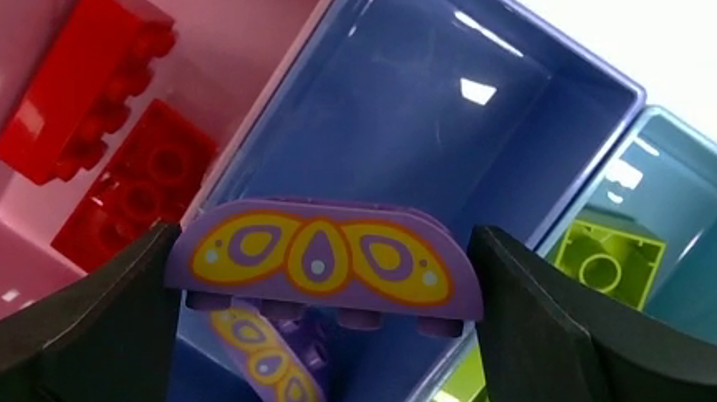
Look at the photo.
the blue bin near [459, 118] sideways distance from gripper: 4cm right
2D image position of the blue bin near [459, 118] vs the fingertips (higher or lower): higher
